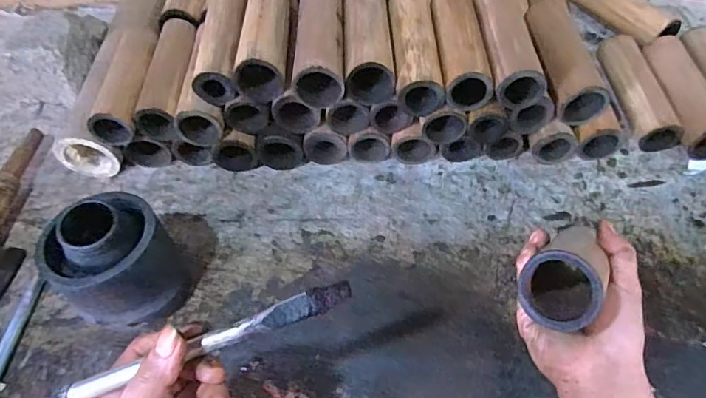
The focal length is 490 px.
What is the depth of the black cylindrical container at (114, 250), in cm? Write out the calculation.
Opposite edges: (70, 205), (153, 321)
Physical span ≈ 13.6 cm
Apparent span = √((153 - 70)² + (321 - 205)²) = 143 px
Depth = focal length · physical span / apparent span = 490 · 13.6 / 143 = 46.6 cm
